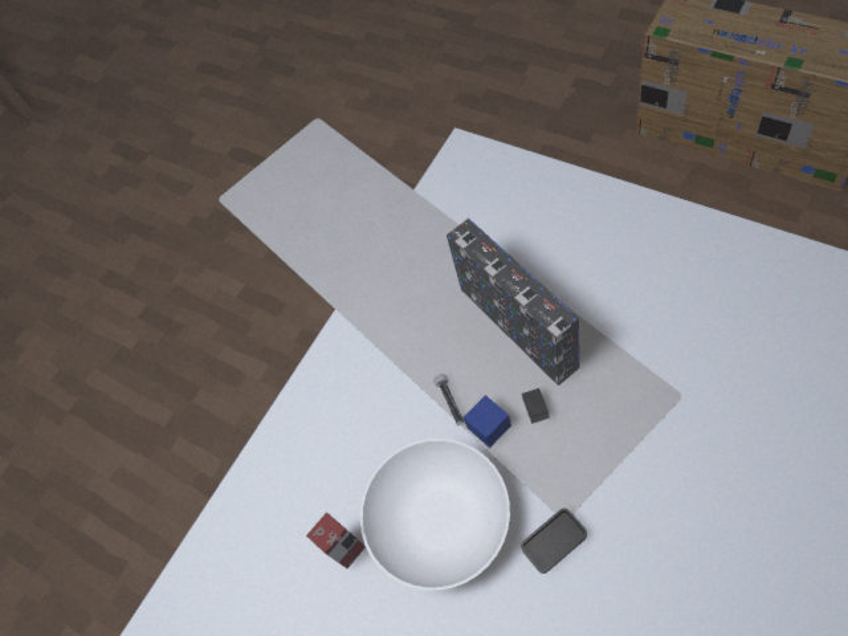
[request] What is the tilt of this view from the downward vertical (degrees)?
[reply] 30
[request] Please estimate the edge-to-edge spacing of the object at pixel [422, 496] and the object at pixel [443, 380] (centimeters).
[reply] 4.3
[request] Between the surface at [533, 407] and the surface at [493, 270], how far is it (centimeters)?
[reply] 16.6
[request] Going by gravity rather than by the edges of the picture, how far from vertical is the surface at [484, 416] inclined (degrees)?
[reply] 90
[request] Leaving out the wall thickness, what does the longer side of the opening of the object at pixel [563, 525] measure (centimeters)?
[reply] 6.1
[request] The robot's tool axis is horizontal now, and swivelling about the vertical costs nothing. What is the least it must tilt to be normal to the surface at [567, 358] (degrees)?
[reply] 0
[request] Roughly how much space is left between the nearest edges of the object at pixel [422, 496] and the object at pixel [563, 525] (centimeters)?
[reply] 2.7
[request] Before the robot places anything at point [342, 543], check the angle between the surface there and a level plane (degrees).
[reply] 89
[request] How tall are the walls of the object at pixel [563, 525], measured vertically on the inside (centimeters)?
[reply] 0.9
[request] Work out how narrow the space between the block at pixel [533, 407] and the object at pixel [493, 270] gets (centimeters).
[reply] 2.3
